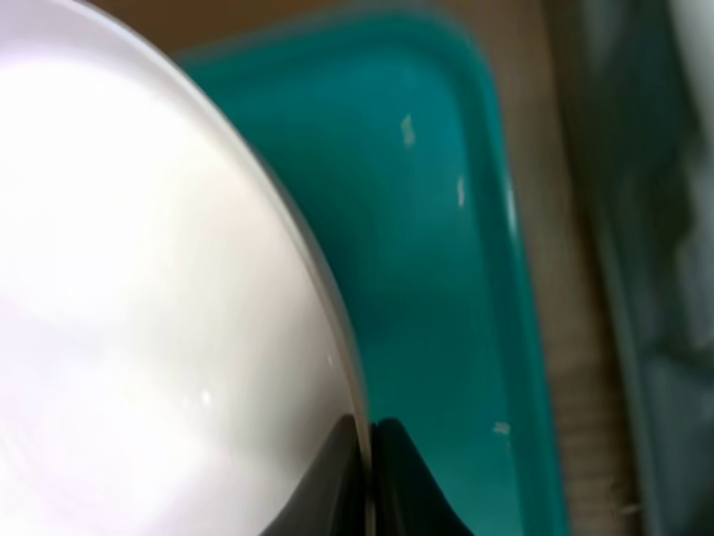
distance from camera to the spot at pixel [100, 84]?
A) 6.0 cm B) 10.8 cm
B)
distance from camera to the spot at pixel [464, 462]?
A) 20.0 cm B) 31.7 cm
A)
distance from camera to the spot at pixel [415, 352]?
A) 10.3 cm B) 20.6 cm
B)
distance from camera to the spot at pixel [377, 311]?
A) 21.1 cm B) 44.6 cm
A)
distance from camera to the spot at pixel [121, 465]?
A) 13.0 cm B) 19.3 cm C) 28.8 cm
A)
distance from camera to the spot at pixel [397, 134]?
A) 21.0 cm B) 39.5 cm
A)
